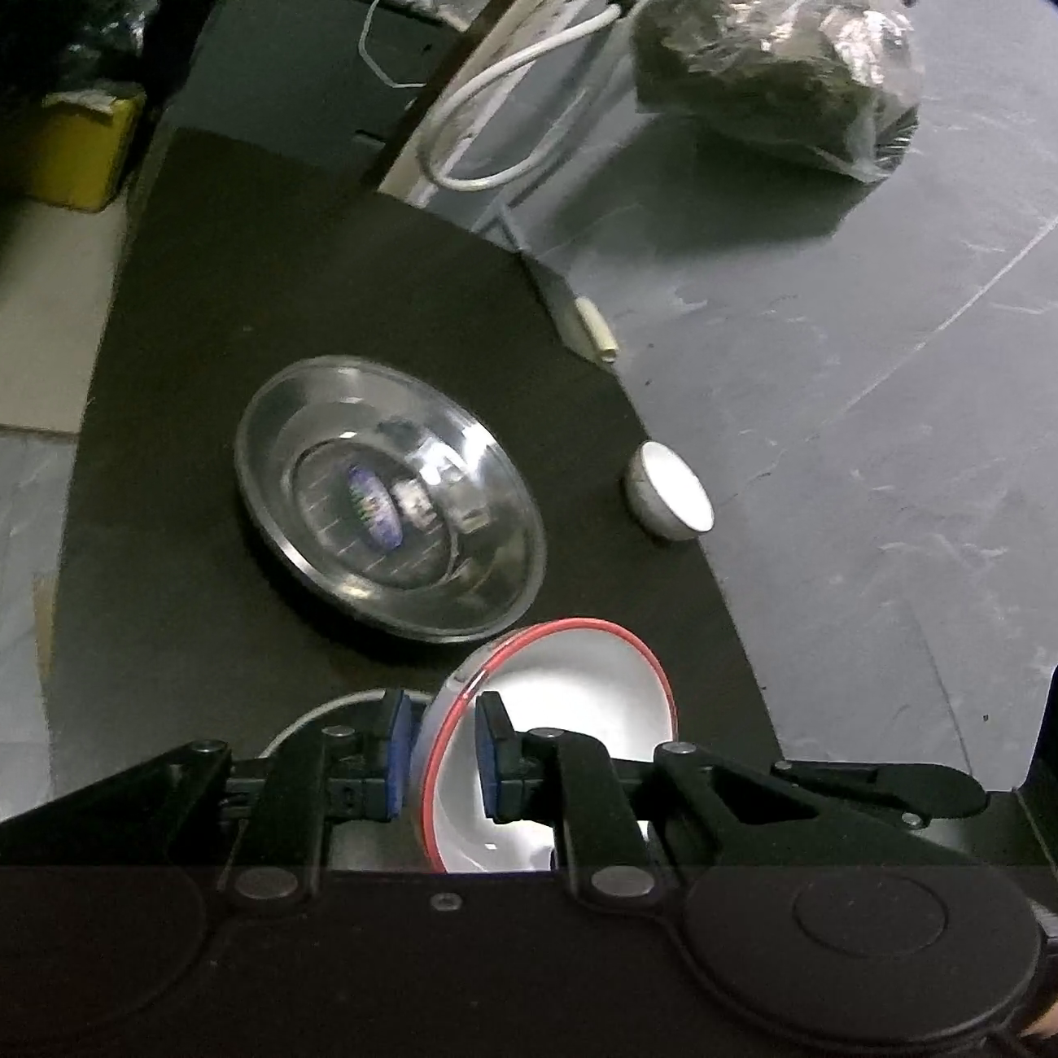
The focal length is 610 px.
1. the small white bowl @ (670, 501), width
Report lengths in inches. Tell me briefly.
I'd estimate 3.2 in.
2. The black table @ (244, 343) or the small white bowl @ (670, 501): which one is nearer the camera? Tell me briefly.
Pretty sure it's the black table.
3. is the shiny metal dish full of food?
No, the metal dish has no food in it.
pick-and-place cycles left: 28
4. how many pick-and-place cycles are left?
There are 28 cycles left.
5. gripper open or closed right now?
It's partly closed, with the edge of the red-rimmed bowl between the jaws.
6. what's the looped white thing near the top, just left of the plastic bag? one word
Cable
